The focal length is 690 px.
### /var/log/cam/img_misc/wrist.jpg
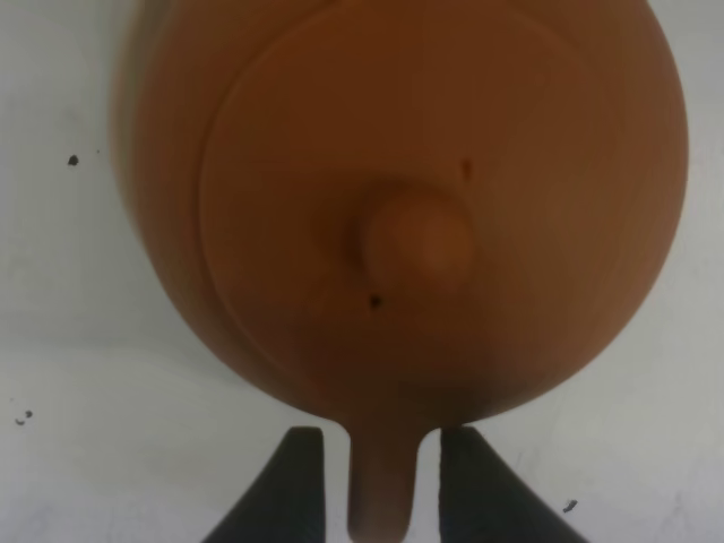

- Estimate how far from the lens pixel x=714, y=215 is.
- I'd say 6.5 in.
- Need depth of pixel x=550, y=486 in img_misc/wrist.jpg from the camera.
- Pixel x=550, y=486 in img_misc/wrist.jpg sits about 7.8 in away.
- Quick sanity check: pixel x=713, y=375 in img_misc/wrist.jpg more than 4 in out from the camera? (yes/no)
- yes
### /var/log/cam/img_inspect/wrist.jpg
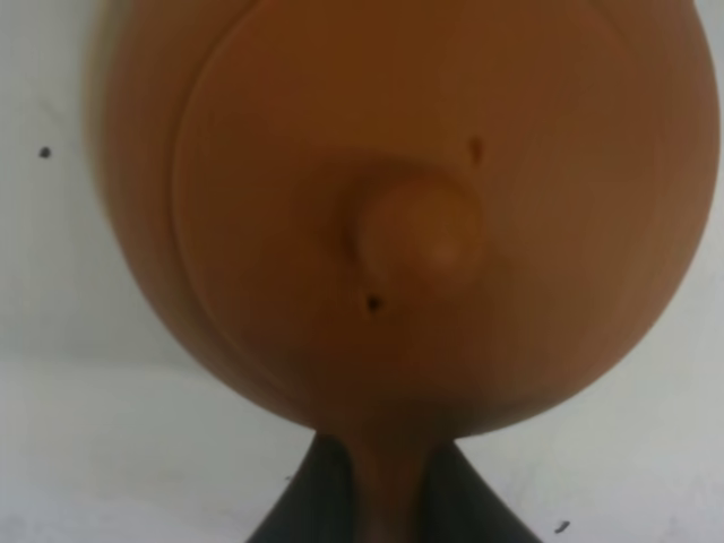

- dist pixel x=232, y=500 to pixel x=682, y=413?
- They're about 4.7 in apart.
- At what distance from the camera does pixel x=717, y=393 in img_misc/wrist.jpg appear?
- Pixel x=717, y=393 in img_misc/wrist.jpg sits about 7.3 in away.
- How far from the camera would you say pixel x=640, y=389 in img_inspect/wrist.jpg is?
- Roughly 7.0 in.
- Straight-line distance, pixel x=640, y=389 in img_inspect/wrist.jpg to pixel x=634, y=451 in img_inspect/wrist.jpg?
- Roughly 0.8 in in a straight line.
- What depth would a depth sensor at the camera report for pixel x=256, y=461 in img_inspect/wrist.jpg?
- Looks like 7.0 in.
